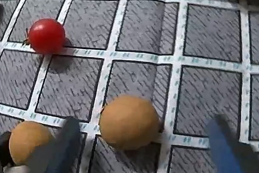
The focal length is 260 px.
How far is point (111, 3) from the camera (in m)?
0.16
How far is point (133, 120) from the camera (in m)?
0.11
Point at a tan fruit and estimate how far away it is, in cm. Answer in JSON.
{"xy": [129, 121], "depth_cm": 10.8}
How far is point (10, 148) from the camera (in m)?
0.11
